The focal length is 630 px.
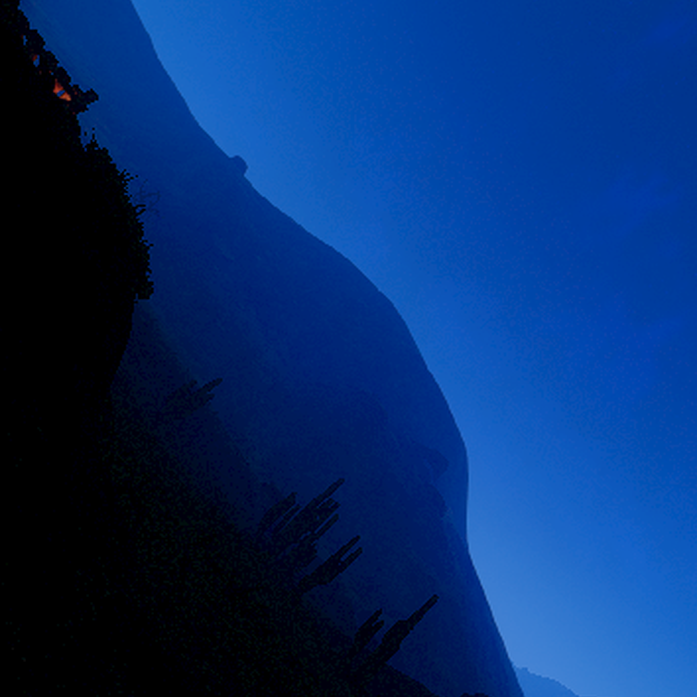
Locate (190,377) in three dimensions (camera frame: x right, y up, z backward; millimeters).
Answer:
(-13207, -2857, -56370)

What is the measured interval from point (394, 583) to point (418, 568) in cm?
438

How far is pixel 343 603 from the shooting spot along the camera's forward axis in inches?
1726

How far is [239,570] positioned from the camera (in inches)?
720

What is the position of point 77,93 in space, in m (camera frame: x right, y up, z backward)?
(-6.59, 6.18, -17.69)

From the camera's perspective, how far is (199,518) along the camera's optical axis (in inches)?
763

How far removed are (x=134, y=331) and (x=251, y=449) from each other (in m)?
22.6

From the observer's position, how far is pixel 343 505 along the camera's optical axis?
66022 millimetres

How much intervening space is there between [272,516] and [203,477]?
7.50 metres

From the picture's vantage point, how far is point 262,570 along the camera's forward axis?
24.4 m

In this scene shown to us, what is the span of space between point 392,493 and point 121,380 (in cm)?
4756

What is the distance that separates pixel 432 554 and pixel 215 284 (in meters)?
42.4

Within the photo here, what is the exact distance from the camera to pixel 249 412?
67.3m

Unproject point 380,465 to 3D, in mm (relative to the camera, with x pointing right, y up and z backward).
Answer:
(3985, -14747, -76513)

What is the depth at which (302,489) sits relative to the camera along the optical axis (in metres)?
63.6

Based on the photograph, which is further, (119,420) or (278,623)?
(119,420)

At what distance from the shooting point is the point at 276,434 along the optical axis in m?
69.0

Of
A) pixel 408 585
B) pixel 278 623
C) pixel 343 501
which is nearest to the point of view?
pixel 278 623

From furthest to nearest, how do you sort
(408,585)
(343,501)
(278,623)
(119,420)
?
(343,501) → (408,585) → (119,420) → (278,623)

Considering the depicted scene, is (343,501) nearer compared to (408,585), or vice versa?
(408,585)

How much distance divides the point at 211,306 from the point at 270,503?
3296 centimetres

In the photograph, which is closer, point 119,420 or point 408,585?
point 119,420

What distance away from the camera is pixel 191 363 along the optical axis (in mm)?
64331
